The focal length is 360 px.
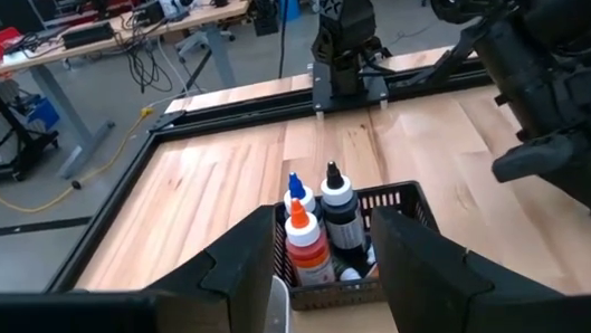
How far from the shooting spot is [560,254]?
1.087 ft

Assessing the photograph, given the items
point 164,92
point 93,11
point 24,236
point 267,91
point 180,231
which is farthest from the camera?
point 164,92

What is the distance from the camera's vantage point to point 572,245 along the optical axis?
336 millimetres

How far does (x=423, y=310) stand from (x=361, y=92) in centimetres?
56.0

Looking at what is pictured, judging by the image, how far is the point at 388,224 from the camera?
0.09m

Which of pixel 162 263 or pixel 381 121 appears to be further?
pixel 381 121

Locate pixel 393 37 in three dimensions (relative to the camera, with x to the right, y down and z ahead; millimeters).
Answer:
(843, -1110, 3092)

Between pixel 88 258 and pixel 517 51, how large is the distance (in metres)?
0.53

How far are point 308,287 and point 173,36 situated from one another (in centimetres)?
406.2

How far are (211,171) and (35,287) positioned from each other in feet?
5.31

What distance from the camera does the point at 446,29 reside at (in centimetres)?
298.5

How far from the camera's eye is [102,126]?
9.398 ft

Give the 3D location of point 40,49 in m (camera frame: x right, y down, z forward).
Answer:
(-1.433, -0.657, 1.990)

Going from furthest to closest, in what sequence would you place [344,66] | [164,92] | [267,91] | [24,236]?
[164,92]
[24,236]
[267,91]
[344,66]

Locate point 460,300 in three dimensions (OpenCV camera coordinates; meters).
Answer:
(0.028, 0.023, 0.061)

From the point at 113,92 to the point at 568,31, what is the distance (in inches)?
151.18

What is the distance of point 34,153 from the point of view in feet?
8.63

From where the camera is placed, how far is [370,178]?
0.47m

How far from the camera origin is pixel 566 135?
1.023ft

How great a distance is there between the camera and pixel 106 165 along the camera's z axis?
2400 mm

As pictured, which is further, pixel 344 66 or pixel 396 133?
pixel 344 66

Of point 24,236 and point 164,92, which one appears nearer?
point 24,236

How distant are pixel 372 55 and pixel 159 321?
75.7 centimetres
